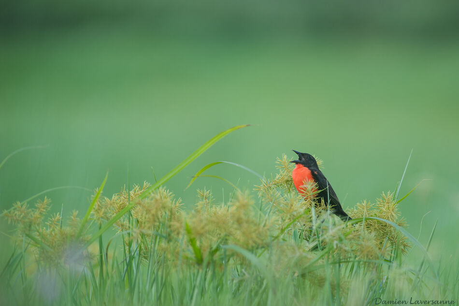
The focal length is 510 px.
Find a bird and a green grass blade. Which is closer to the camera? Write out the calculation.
Bird: pixel (322, 183), depth ≈ 104.7 cm
Green grass blade: pixel (164, 181), depth ≈ 86.4 cm
Depths: 86.4 < 104.7
Closer to the camera: green grass blade
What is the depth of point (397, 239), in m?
0.955
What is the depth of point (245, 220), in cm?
81.3
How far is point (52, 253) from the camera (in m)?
0.900
